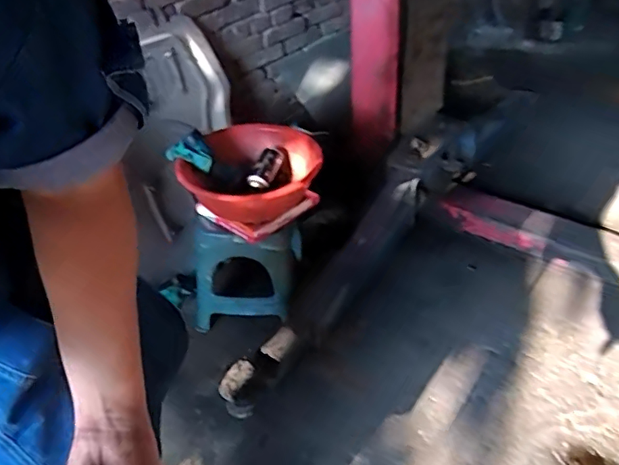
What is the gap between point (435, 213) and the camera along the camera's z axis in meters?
1.97

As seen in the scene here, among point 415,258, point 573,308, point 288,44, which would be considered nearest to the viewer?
point 573,308

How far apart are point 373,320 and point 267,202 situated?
0.49m

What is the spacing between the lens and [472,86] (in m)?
2.73

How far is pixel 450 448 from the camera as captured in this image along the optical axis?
1249 millimetres

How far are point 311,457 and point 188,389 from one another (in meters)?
0.38

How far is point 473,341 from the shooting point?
4.912ft

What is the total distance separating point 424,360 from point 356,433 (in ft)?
0.97

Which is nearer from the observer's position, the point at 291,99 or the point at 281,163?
the point at 281,163

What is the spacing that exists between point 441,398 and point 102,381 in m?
1.07

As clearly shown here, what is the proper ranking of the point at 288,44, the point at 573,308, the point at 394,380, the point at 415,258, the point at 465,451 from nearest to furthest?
the point at 465,451 → the point at 394,380 → the point at 573,308 → the point at 415,258 → the point at 288,44

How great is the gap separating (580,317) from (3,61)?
5.386 ft

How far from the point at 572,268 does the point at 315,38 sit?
4.282 ft

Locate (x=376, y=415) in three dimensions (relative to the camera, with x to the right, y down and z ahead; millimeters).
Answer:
(163, 448, 1321)

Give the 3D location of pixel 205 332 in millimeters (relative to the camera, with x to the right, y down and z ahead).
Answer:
(-288, 279, 1498)

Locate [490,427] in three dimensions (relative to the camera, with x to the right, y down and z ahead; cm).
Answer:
(42.9, 46.3, 128.0)

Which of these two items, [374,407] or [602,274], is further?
[602,274]

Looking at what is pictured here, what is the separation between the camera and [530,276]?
1.67 metres

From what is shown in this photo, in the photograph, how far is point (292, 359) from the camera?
4.588 ft

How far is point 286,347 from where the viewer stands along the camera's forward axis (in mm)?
1382

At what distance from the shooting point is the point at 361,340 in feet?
4.88

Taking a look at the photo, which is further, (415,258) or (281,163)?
(415,258)

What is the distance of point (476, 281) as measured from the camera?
1.71 metres
